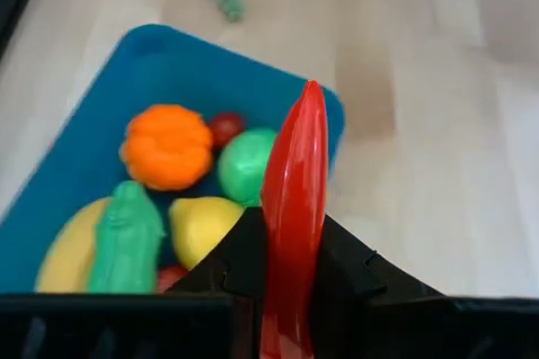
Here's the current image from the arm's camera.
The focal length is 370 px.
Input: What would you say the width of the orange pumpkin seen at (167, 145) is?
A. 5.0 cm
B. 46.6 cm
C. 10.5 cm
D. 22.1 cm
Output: A. 5.0 cm
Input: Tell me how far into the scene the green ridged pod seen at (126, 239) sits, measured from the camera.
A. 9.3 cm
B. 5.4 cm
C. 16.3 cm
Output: C. 16.3 cm
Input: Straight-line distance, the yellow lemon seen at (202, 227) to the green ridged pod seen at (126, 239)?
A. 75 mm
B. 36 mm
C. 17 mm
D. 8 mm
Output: B. 36 mm
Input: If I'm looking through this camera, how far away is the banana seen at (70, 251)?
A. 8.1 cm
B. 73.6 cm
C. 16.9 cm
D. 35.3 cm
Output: C. 16.9 cm
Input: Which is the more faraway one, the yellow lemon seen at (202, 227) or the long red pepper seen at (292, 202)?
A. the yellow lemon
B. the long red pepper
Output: A. the yellow lemon
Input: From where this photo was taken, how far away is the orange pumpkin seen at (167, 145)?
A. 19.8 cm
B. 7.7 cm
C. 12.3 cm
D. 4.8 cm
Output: A. 19.8 cm
